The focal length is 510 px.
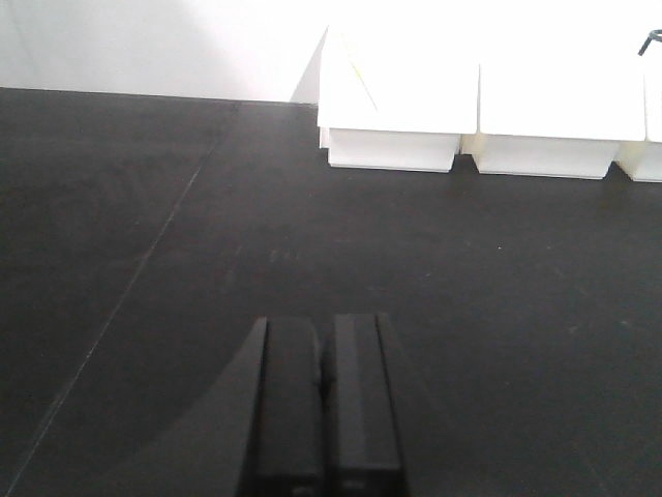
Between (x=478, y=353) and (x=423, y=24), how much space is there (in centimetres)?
46.6

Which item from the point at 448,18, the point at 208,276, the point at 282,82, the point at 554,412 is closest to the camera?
the point at 554,412

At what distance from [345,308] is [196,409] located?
0.907 feet

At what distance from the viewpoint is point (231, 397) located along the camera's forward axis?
0.08 meters

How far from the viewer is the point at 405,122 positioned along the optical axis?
494 millimetres

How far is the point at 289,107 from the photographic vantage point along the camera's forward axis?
2.274 feet

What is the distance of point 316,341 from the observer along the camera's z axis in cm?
10.2

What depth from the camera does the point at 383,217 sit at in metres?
0.45

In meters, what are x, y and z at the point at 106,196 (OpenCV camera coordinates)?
(-0.197, -0.025, 0.473)

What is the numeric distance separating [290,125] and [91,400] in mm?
421

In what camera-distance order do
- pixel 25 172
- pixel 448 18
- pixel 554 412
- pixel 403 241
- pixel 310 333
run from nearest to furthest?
pixel 310 333
pixel 554 412
pixel 403 241
pixel 25 172
pixel 448 18

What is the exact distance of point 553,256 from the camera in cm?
41.3

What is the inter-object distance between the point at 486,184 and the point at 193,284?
304mm

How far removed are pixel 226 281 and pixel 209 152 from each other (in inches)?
9.05

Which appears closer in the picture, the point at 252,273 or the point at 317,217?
the point at 252,273

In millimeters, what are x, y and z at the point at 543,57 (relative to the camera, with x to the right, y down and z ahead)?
(220, -165, 514)

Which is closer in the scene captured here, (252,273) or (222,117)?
(252,273)

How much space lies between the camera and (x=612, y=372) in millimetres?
315

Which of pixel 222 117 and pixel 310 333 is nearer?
pixel 310 333

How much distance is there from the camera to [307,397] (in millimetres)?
86

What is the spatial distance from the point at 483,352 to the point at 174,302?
0.20 m

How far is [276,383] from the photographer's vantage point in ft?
0.29

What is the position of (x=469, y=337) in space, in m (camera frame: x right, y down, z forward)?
(0.096, 0.073, 0.333)
